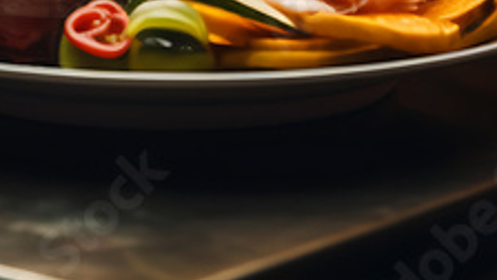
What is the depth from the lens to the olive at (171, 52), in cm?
130.2
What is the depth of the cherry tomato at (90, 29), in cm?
130.9
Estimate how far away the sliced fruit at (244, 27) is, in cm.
131.4
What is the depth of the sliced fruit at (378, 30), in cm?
131.0
